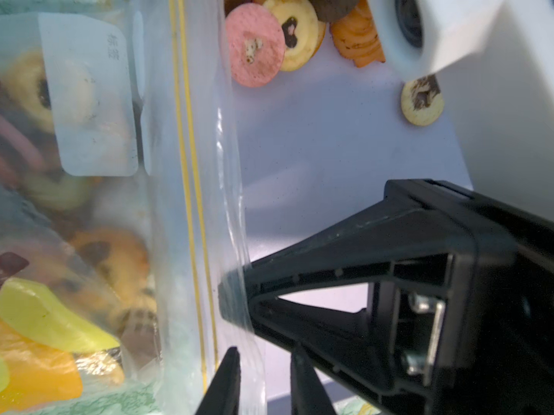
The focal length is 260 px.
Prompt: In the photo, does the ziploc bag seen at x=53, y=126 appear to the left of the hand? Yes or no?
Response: Yes.

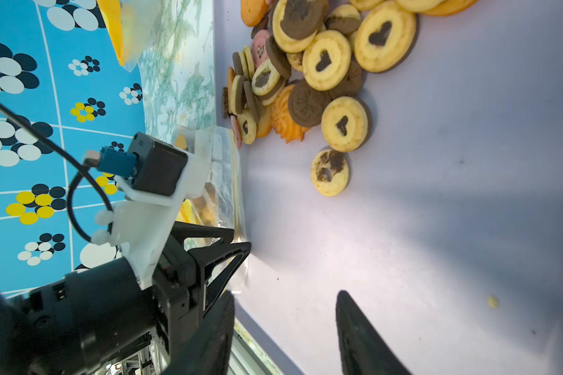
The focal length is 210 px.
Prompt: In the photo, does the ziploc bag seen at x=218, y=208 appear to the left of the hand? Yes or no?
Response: Yes.

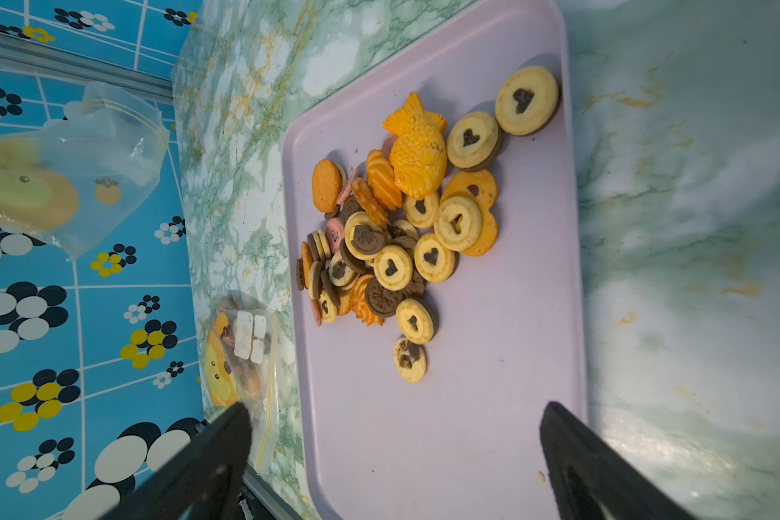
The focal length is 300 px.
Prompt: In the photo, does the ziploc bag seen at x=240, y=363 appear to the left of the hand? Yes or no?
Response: Yes.

